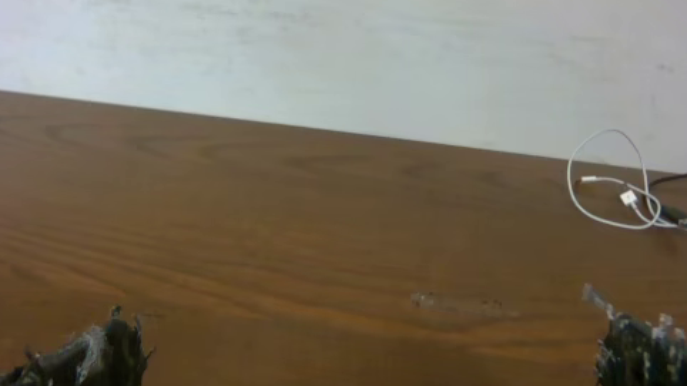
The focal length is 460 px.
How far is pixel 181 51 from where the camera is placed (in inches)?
24.30

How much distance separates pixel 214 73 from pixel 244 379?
1.469 feet

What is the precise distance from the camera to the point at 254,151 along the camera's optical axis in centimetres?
56.6

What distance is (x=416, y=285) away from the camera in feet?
1.218

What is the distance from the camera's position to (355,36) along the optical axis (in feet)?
1.867

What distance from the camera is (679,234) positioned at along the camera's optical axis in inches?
17.96

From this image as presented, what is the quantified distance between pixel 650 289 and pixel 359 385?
0.269m

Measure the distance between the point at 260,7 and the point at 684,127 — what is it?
0.545 metres

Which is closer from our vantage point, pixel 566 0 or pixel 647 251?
pixel 647 251

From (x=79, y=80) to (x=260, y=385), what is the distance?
1.863 feet

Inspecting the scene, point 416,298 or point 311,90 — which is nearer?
point 416,298

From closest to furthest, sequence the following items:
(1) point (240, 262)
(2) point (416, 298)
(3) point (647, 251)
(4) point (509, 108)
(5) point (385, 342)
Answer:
(5) point (385, 342), (2) point (416, 298), (1) point (240, 262), (3) point (647, 251), (4) point (509, 108)

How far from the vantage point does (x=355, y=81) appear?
1.959 feet

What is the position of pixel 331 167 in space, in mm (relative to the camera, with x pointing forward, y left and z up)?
(540, 13, 30)

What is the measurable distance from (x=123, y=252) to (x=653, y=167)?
0.623 metres

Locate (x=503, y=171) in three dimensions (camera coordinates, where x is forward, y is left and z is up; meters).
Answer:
(0.557, -0.196, 0.026)

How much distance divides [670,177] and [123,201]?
0.637 meters

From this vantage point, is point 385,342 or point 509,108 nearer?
point 385,342

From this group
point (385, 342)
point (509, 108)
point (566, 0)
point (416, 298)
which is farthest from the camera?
point (509, 108)

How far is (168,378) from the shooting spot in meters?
0.287

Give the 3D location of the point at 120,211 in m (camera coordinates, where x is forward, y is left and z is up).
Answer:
(0.441, 0.209, -0.018)

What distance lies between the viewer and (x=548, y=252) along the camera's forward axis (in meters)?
0.419

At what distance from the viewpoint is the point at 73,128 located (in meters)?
0.592
